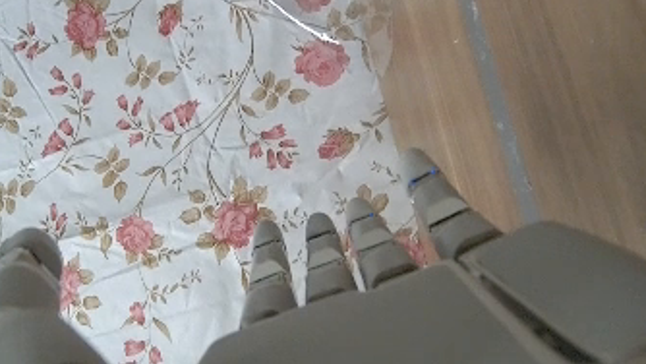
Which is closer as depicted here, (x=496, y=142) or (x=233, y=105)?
(x=496, y=142)

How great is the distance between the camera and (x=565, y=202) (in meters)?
0.217

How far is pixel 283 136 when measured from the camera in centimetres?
53.2

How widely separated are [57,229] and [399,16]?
18.77 inches

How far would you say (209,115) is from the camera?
1.788 ft

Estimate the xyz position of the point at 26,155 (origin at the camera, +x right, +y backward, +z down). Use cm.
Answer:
(-41.6, -54.5, -3.4)

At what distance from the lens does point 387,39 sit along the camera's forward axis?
438mm

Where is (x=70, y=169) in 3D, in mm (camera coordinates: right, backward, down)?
(-346, -542, -16)

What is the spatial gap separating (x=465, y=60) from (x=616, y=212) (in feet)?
0.418

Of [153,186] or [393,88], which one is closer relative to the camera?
[393,88]

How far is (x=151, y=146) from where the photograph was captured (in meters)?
0.543

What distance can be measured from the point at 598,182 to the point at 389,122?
334 millimetres

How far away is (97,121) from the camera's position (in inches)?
21.75

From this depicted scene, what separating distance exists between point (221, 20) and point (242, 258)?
0.958 feet

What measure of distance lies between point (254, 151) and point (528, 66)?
36.1cm

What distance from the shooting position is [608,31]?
16.6cm

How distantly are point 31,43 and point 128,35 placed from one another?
139mm

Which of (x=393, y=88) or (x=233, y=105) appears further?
(x=233, y=105)

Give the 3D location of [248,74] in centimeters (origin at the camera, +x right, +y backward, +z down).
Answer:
(-9.9, -54.9, -12.8)

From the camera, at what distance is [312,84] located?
541mm

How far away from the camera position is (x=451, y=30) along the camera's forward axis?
0.288 m

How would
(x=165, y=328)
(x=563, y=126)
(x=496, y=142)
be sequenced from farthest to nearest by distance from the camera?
(x=165, y=328)
(x=496, y=142)
(x=563, y=126)

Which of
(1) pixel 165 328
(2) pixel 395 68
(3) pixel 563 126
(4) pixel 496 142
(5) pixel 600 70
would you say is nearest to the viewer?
(5) pixel 600 70
